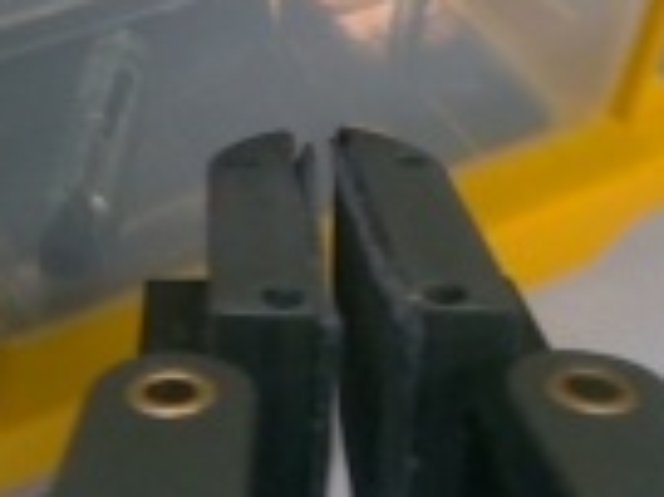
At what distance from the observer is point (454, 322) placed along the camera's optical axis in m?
0.081

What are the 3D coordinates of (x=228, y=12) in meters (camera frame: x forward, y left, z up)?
(0.128, 0.013, 0.029)

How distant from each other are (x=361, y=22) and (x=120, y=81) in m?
0.034

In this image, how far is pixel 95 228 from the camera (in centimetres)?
13.4

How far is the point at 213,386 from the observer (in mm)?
73

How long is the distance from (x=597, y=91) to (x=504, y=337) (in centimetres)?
11.3

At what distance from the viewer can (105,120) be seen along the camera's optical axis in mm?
129

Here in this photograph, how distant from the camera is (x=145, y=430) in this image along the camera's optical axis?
0.068m

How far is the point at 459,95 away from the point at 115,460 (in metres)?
0.112

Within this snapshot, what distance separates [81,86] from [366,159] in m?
0.039

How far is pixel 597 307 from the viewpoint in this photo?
199 millimetres

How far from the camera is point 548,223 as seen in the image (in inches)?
7.28

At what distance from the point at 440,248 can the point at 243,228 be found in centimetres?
1.6

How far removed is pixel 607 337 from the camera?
19.5 centimetres

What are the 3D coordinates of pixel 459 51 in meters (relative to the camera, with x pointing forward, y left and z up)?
(0.157, -0.018, 0.029)

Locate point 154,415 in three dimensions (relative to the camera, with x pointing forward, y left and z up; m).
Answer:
(0.070, 0.012, -0.011)

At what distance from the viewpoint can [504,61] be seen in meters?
0.166

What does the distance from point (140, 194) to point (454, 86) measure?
0.181 ft
